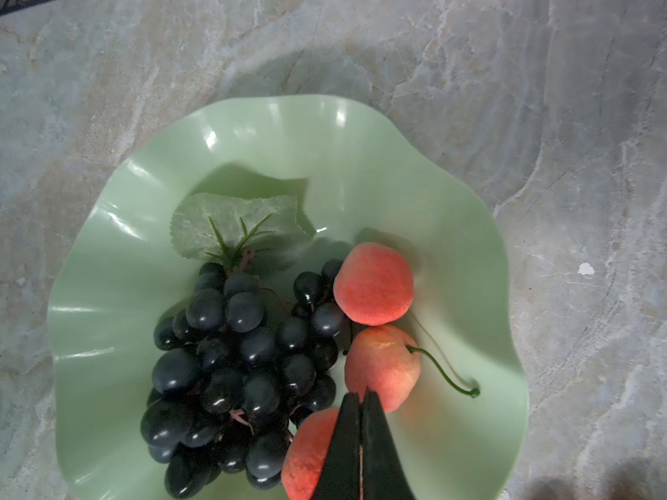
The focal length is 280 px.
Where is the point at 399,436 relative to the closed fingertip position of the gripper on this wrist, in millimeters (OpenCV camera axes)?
(27, 44, 54)

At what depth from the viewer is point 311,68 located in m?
0.197

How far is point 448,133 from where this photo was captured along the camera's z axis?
17.4cm

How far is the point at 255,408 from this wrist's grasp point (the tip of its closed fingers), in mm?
55

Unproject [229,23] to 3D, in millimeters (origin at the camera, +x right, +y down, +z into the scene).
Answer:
(-75, -156, 214)

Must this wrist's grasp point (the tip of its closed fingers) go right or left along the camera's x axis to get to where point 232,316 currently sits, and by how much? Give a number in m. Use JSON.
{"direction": "left", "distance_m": 0.056}

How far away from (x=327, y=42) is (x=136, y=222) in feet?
0.530

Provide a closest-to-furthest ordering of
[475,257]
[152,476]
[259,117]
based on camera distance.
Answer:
[475,257], [259,117], [152,476]

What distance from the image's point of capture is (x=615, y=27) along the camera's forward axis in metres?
0.153

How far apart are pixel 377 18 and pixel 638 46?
16.1 centimetres

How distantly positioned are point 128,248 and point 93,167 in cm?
11.8

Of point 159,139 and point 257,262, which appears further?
point 257,262

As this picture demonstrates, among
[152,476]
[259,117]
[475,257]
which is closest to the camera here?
[475,257]

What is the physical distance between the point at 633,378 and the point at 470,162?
0.491 ft

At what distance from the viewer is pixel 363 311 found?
0.463 feet

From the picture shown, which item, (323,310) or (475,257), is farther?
(323,310)

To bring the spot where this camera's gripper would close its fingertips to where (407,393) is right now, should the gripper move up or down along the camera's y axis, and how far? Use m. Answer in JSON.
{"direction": "down", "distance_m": 0.018}

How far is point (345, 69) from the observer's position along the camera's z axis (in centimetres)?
19.2

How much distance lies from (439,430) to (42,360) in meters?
0.294

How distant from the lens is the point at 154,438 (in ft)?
0.388

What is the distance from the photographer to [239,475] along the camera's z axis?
16.4cm

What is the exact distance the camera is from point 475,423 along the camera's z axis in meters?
0.119

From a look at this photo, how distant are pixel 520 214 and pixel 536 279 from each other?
0.038 m

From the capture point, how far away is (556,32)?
0.161m

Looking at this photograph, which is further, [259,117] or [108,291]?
[108,291]

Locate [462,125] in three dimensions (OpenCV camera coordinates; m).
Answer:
(0.083, -0.075, 0.172)

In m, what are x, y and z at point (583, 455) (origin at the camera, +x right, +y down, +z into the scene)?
(0.145, 0.112, 0.150)
